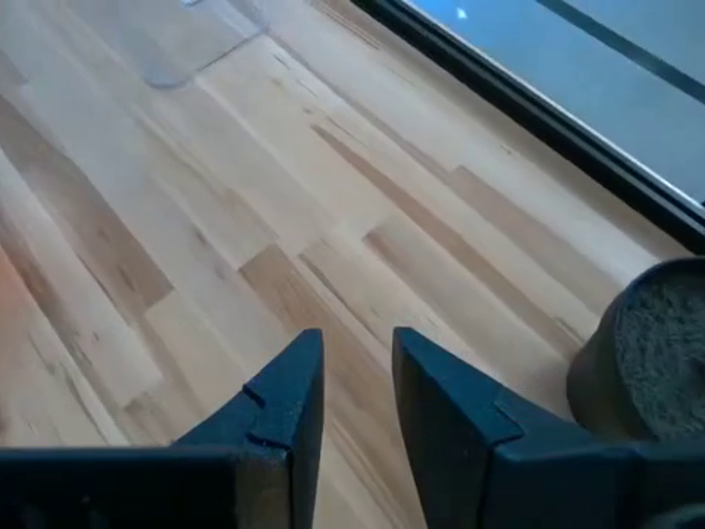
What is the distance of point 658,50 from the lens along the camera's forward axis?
175.1 cm

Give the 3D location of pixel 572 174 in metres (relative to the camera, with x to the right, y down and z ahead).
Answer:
(0.185, -0.076, 0.415)

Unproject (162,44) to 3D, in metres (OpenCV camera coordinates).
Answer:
(-0.193, -0.222, 0.467)

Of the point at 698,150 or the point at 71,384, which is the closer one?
the point at 71,384

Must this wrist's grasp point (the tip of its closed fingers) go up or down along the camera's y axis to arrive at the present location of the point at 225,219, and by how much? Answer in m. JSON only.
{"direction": "up", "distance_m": 0.056}

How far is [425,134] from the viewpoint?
16.88 inches

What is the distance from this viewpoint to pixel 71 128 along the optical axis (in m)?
0.42

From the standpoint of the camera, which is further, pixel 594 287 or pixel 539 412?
pixel 594 287

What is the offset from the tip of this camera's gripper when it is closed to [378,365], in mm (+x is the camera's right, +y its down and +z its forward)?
(15, 52, 231)

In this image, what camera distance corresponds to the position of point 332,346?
34.5 centimetres

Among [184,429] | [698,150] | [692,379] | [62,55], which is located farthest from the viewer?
[698,150]

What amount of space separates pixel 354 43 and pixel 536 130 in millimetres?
195

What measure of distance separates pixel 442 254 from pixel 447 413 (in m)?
0.31

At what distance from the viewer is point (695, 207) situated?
38.7 cm

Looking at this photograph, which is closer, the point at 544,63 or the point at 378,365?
the point at 378,365

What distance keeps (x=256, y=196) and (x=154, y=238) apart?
90 millimetres

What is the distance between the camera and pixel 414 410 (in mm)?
89

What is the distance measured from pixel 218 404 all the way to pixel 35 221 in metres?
0.22

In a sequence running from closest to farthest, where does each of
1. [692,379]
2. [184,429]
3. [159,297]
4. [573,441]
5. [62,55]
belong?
[573,441] → [692,379] → [184,429] → [159,297] → [62,55]

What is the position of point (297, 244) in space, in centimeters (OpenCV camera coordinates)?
(-4.4, -1.6, 37.8)

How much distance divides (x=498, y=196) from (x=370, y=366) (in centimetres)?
18.0

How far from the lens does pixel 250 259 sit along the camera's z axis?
14.62 inches

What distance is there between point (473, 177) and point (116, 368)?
32.0 cm

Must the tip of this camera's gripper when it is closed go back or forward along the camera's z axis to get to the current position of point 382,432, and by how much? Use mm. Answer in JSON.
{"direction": "forward", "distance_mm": 212}

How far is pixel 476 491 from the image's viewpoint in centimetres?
6.5

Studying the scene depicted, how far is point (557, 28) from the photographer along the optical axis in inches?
70.38

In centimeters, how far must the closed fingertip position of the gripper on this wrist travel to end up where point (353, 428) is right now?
23.1
